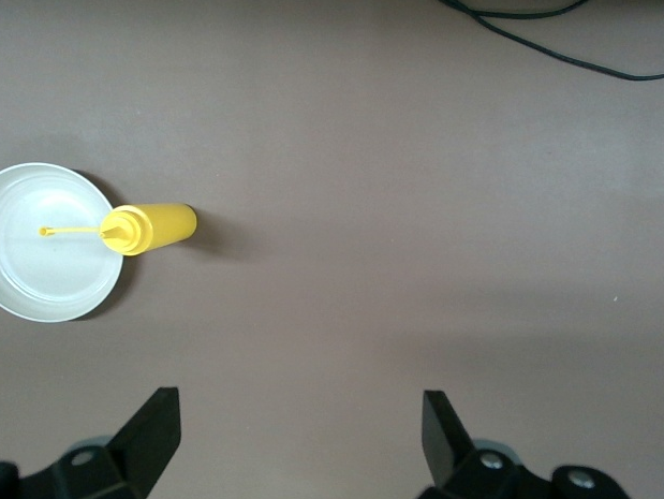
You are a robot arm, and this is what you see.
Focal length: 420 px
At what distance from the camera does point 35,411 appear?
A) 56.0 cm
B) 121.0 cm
A
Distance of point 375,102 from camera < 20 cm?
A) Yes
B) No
B
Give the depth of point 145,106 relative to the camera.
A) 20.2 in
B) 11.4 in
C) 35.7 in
A
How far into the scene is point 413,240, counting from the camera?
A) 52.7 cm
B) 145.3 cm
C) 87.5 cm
A
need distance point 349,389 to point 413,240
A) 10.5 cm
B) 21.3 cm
B
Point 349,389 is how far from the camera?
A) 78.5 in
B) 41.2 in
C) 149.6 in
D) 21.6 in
D
